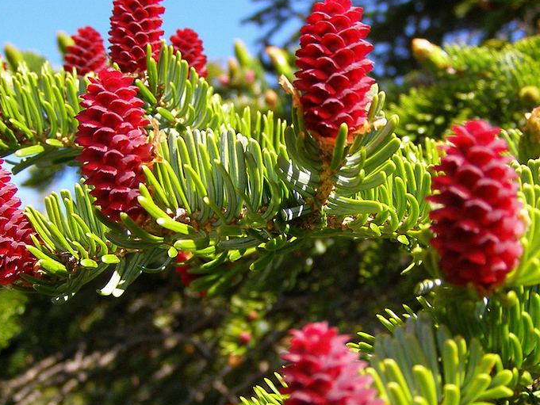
the red seed cone near <476, 209> width: 1.9 cm
the bud near <430, 55> observed depth: 31.6 cm
longest side of the bud near <430, 55>: 1.8 cm
the red seed cone near <476, 209> real-world length: 3.6 cm
